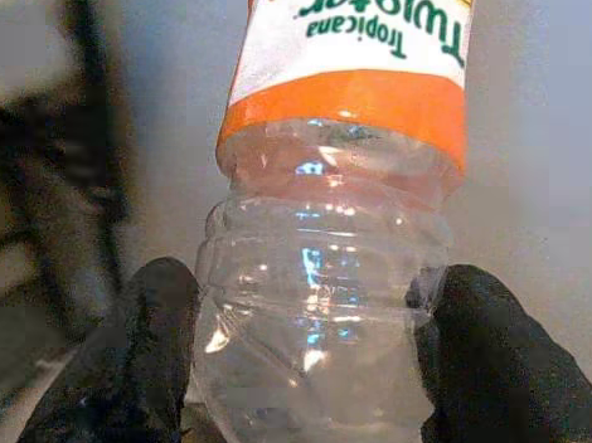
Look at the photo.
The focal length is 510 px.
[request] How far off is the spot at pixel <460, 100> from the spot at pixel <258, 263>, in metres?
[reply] 0.052 metres
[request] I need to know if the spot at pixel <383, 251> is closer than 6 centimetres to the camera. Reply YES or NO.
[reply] NO
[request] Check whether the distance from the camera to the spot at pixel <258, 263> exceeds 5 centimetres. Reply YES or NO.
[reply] YES
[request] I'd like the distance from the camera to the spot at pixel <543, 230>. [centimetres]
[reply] 32.1 centimetres
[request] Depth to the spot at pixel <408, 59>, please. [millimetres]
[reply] 97 millimetres
